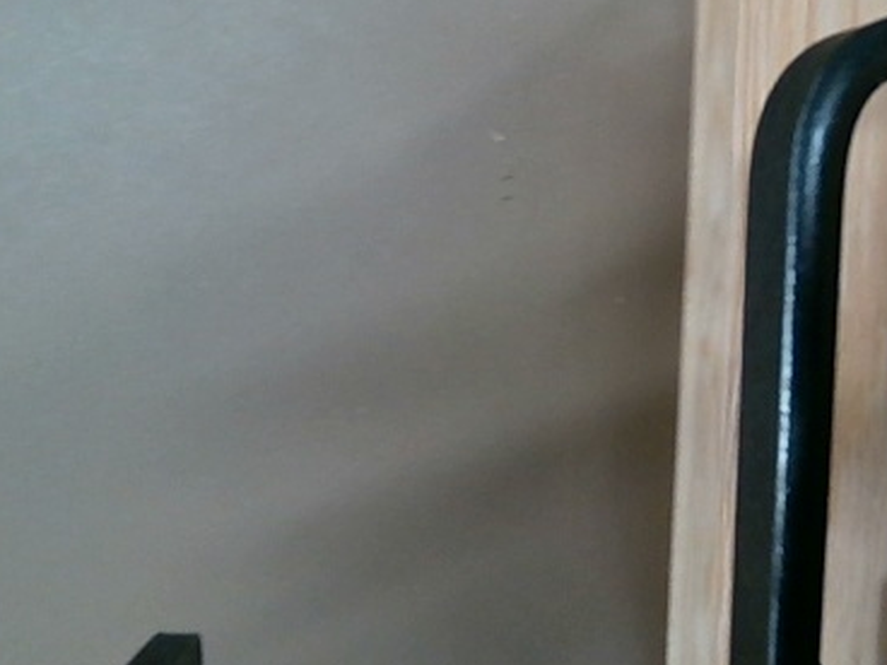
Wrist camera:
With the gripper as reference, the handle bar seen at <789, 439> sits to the right.
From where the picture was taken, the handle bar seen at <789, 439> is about 11 centimeters away.
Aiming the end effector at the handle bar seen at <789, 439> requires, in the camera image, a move up.
